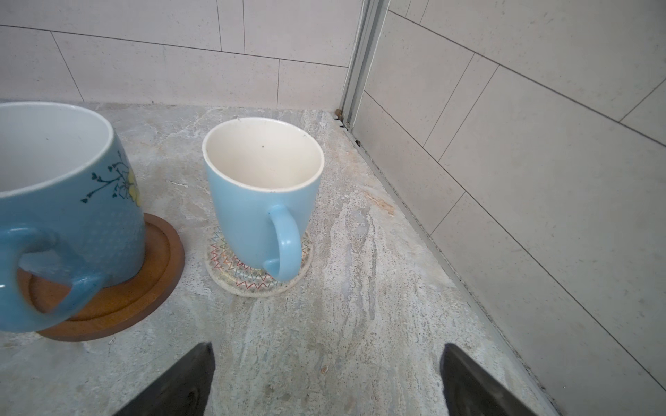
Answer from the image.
[INFO] end-effector offset to the patterned blue mug at (72,216): Left 0.13 meters; up 0.04 meters; forward 0.05 meters
[INFO] required lateral move for the light blue mug at (263,191): Left
[INFO] Image-frame vertical shift to point the jaws at the light blue mug at (263,191): Up
[INFO] approach-axis distance from the fingertips to the light blue mug at (263,191): 0.07 meters
